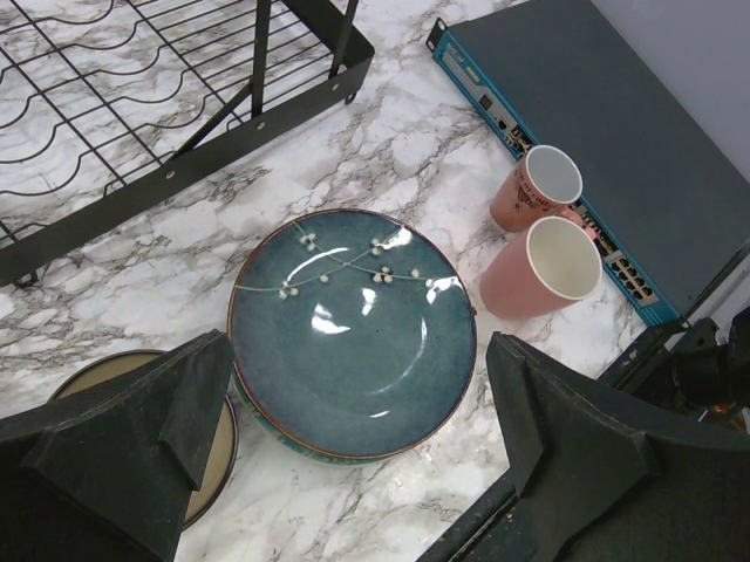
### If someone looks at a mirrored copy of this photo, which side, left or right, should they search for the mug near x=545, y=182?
left

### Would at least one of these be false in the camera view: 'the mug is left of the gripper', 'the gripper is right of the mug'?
yes

